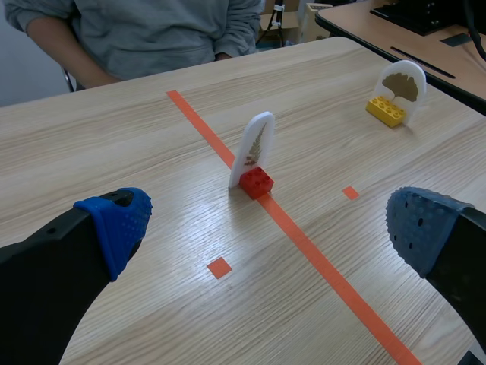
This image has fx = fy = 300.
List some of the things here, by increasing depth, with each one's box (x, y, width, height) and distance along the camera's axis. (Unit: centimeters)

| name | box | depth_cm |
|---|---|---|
| red toy brick | [239, 167, 35, 32] | 37.7 |
| yellow toy brick | [366, 97, 40, 31] | 52.3 |
| cardboard box | [260, 11, 40, 32] | 199.1 |

